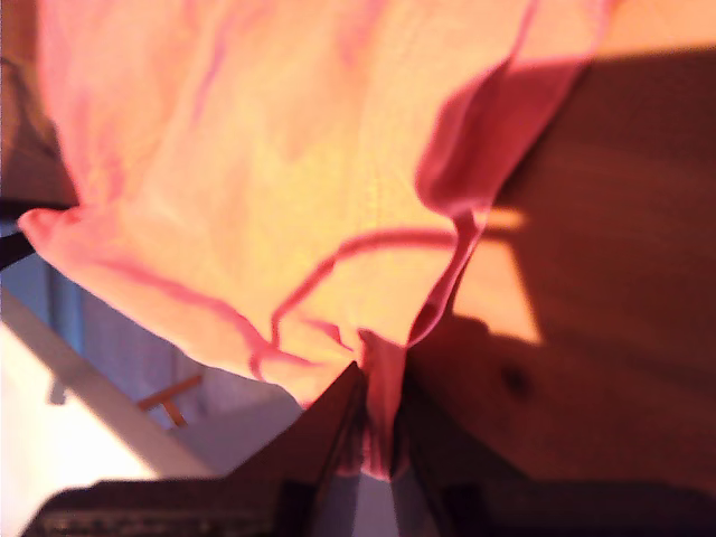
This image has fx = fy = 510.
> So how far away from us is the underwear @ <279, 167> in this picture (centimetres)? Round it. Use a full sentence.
The camera is separated from the underwear @ <279, 167> by 15 centimetres.
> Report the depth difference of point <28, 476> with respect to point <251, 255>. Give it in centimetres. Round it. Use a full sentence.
Along the viewing axis, point <28, 476> lies beyond point <251, 255> by 21 centimetres.
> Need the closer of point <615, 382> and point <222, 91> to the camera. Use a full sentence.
In the depth comparison of point <615, 382> and point <222, 91>, the closer one is point <615, 382>.
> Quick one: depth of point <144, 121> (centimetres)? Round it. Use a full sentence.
The depth of point <144, 121> is 20 centimetres.
